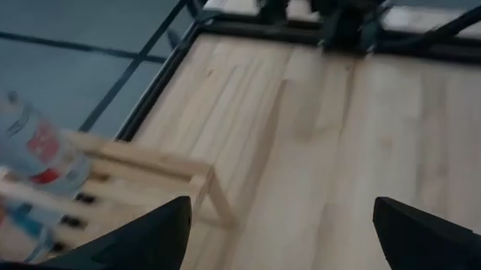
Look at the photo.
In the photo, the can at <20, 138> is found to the left of the gripper.
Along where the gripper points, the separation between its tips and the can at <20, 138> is 13.6 cm.
